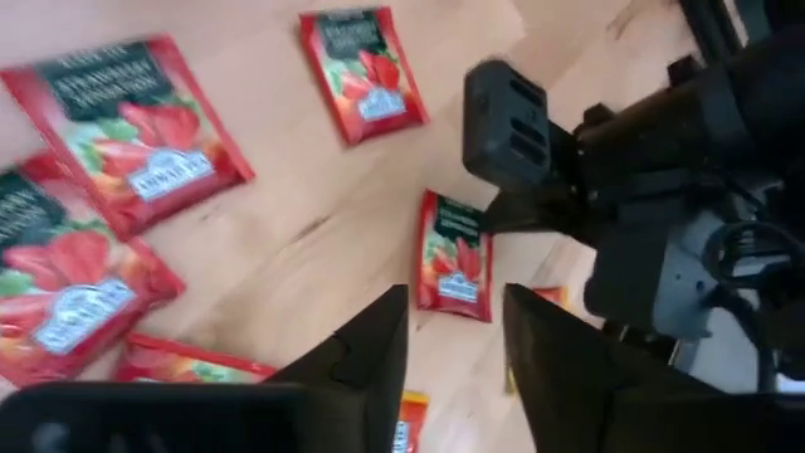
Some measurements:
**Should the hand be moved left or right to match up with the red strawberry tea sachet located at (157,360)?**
left

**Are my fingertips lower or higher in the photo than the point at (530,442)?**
higher

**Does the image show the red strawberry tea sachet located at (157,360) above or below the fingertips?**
below

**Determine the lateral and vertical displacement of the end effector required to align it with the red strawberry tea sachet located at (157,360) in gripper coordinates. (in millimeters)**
115 millimeters left / 55 millimeters down

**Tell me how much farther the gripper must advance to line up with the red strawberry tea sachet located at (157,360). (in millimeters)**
45 millimeters

